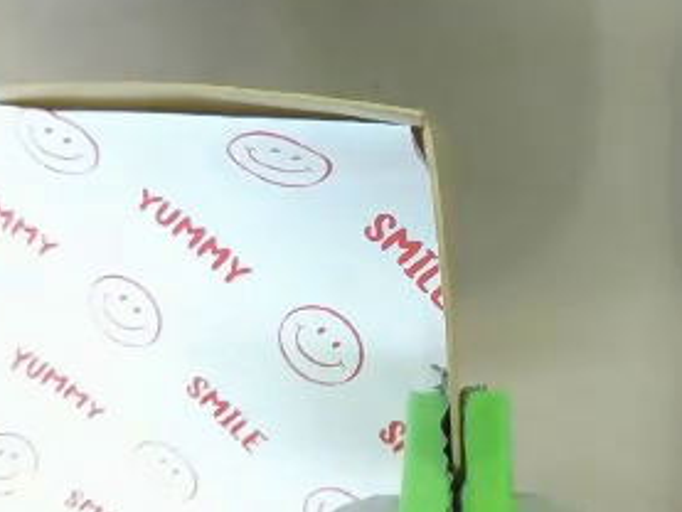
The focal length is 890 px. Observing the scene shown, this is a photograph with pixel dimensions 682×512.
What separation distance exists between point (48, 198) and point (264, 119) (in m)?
0.05

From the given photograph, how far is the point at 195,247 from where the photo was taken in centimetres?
15.4

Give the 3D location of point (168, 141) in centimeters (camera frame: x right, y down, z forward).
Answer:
(-2.9, -1.9, 14.6)

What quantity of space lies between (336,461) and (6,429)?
76 millimetres

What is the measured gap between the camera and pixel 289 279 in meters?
0.15

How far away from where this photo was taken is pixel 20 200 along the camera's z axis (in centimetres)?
15.9

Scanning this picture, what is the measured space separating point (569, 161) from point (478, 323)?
0.235 feet

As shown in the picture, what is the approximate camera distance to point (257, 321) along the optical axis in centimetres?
15.9

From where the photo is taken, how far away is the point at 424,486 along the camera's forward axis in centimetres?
12.0

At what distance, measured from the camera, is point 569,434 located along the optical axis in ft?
1.13

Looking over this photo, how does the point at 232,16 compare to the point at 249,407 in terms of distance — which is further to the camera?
the point at 232,16

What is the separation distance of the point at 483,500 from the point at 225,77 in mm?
253

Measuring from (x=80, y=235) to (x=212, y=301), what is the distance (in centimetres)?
2.7

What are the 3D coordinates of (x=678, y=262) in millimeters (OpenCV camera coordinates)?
(124, 3, 315)

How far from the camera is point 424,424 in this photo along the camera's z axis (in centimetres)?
13.3

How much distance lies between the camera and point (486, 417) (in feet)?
0.43

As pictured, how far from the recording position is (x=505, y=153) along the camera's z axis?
31.9 centimetres

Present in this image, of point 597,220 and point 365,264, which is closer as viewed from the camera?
point 365,264

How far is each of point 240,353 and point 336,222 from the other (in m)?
0.03

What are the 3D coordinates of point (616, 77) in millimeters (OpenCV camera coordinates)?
(97, -63, 303)
